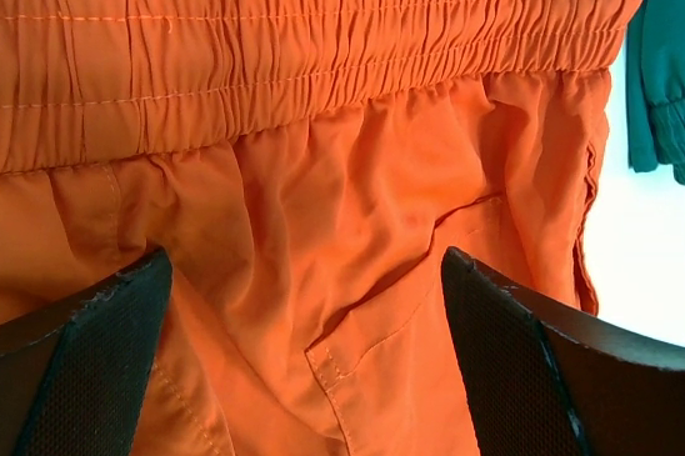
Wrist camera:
Relative to the ribbed elastic waistband near (49, 61), tell me if the orange shorts near (305, 124) is right or left in the image.
Answer: Right
Is 16mm of forward travel too little to carry the fingertips to the point where they line up with the orange shorts near (305, 124)?
Answer: Yes
The orange shorts near (305, 124) is the goal; which way does the ribbed elastic waistband near (49, 61) move relative to the camera: farther or closer?
Answer: Farther
